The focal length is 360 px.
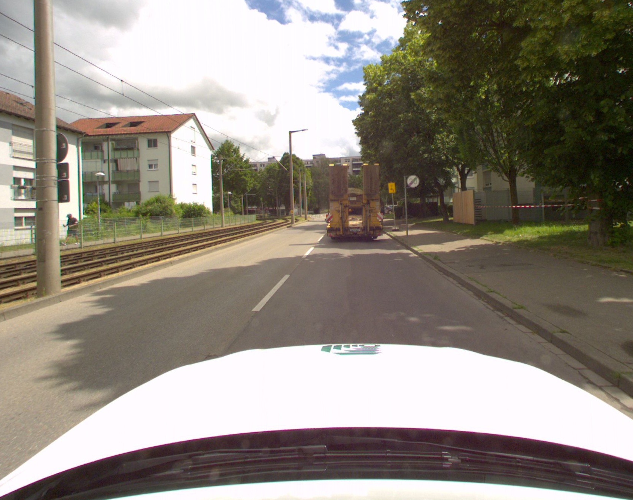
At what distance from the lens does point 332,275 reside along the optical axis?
8.45 m

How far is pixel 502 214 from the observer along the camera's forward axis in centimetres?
1978

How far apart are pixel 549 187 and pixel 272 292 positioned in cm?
801

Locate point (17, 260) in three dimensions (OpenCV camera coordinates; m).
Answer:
(-11.30, 0.29, 15.07)

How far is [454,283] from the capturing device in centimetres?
713

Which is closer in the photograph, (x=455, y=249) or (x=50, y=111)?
(x=50, y=111)

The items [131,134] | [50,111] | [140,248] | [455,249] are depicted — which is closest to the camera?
[50,111]

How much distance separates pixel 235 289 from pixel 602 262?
297 inches

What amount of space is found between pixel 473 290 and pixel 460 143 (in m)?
13.8

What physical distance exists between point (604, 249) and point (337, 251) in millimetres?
7721

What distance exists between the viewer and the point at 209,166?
58.7m

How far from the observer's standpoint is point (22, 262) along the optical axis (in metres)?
13.7

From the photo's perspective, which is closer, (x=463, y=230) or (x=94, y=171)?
(x=463, y=230)

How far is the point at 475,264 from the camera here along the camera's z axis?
8.56 m

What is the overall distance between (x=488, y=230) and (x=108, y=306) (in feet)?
47.6

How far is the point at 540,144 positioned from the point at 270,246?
10.6 meters

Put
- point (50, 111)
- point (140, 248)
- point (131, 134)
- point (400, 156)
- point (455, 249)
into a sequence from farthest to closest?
point (131, 134)
point (400, 156)
point (140, 248)
point (455, 249)
point (50, 111)

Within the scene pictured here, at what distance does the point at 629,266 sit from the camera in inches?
259

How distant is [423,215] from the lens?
107 ft

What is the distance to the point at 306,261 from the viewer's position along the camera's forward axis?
1085 cm

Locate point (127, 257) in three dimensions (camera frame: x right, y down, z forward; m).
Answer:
(-6.95, 0.21, 14.36)

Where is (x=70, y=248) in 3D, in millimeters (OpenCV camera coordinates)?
(-11188, -180, 17869)

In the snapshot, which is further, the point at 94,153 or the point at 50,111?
the point at 94,153
